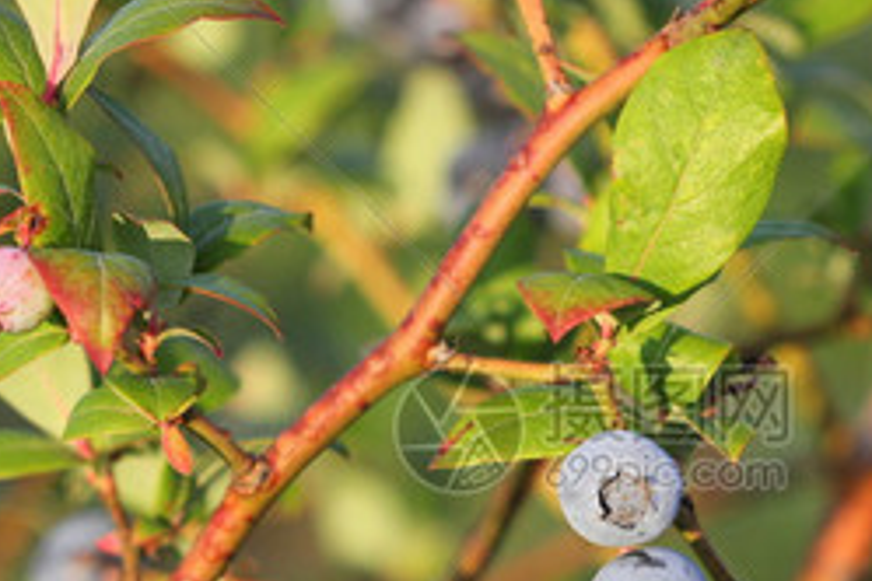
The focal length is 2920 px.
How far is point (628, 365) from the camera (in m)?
0.277
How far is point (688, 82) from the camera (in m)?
0.274
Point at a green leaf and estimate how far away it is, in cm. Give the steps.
Pixel: (695, 162)
Edges: (653, 281), (740, 33)
Span in pixels = sqrt((740 - 653)^2 + (281 - 33)^2) = 263 px
Physical span ≈ 2.5 cm
Distance from the camera = focal length * physical span / span in pixels = 2920 * 2.5 / 263 = 27.8 cm
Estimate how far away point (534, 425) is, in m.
0.274
